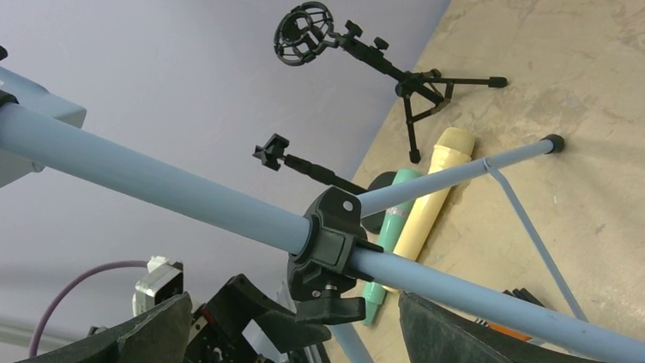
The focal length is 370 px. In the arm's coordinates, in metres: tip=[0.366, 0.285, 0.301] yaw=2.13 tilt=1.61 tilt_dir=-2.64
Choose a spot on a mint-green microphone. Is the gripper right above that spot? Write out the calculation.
Mint-green microphone: pixel (394, 226)
Spot straight below the gripper: below the picture
Error right in the picture ≈ -0.128 m
Error up in the picture ≈ 0.312 m
Picture right, in the arm's axes = (cos(yaw), sin(yaw)) = (cos(2.13), sin(2.13)) = (-0.531, 0.848)
Picture up, in the arm's axes = (-sin(yaw), cos(yaw)) = (-0.848, -0.531)
Move = error right · picture right + error up · picture up = -0.128 · (-0.531, 0.848) + 0.312 · (-0.848, -0.531) = (-0.197, -0.274) m
New position = tip + move = (0.366, 0.285) + (-0.197, -0.274) = (0.169, 0.011) m
Distance to move = √((-0.197)² + (-0.274)²) = 0.337 m
Lined up (within 0.02 m)? 0.337 ≥ 0.02, so no
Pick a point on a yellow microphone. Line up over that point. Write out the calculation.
Yellow microphone: pixel (454, 146)
Spot straight below the gripper: below the picture
Error right in the picture ≈ 0.009 m
Error up in the picture ≈ 0.324 m
Picture right, in the arm's axes = (cos(yaw), sin(yaw)) = (cos(2.13), sin(2.13)) = (-0.531, 0.848)
Picture up, in the arm's axes = (-sin(yaw), cos(yaw)) = (-0.848, -0.531)
Move = error right · picture right + error up · picture up = 0.009 · (-0.531, 0.848) + 0.324 · (-0.848, -0.531) = (-0.280, -0.164) m
New position = tip + move = (0.366, 0.285) + (-0.280, -0.164) = (0.086, 0.121) m
Distance to move = √((-0.280)² + (-0.164)²) = 0.324 m
Already lined up (within 0.02 m)? 0.324 ≥ 0.02, so no
